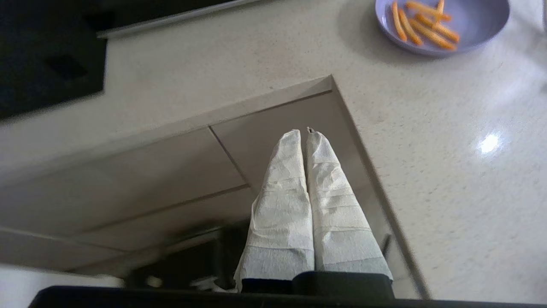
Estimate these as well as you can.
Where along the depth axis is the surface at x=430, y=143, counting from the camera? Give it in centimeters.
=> The camera is 36.2 centimetres from the surface at x=430, y=143.
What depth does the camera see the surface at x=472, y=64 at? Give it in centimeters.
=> Estimated at 39.8 centimetres.
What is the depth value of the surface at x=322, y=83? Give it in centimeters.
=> 43.9 centimetres from the camera.
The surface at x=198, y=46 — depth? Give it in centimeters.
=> 48.0 centimetres from the camera.
